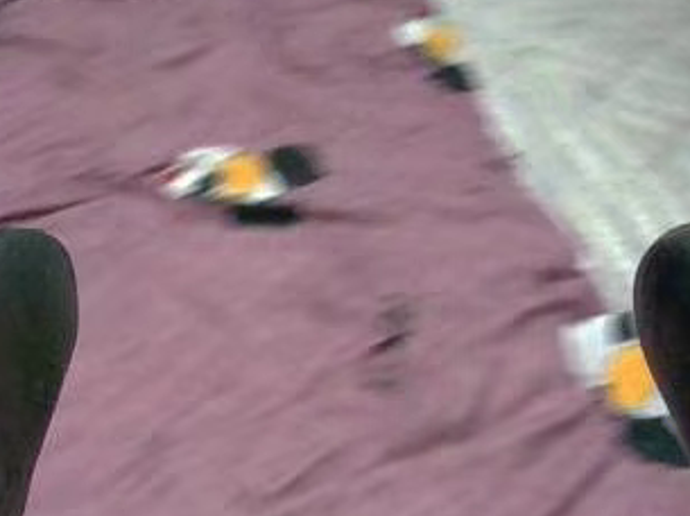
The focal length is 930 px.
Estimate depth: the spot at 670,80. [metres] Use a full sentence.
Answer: The spot at 670,80 has a depth from the camera of 0.938 metres.
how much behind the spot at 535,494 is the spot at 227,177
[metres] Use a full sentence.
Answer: Compared with the spot at 535,494, the spot at 227,177 is farther from the lens by 0.223 metres.
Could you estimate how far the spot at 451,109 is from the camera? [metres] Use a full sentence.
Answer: The z-distance from the camera to the spot at 451,109 is 0.844 metres.
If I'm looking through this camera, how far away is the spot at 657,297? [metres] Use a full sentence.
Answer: The distance between the lens and the spot at 657,297 is 0.100 metres.
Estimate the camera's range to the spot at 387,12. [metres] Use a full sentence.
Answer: The depth at the spot at 387,12 is 0.941 metres.
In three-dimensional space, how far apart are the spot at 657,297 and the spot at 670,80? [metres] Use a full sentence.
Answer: Measured point to point, the spot at 657,297 and the spot at 670,80 are 0.906 metres apart.
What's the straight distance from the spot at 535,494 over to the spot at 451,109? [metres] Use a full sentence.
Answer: Going straight from the spot at 535,494 to the spot at 451,109 covers 0.425 metres.
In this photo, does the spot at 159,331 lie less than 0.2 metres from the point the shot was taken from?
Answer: nope
